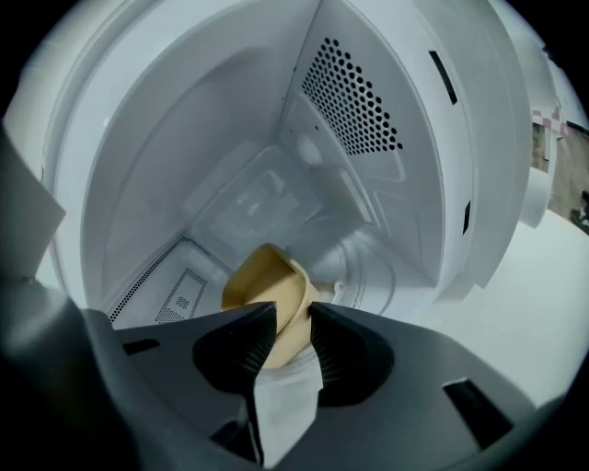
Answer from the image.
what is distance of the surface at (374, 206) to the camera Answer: 109 millimeters.
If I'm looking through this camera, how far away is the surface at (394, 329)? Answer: 51 millimeters.
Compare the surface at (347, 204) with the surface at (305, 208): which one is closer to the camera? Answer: The surface at (347, 204).
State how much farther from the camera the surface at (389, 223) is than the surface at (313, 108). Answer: 30 millimeters.
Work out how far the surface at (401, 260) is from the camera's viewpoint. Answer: 119 millimeters.
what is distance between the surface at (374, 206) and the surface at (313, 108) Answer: 91 millimeters.
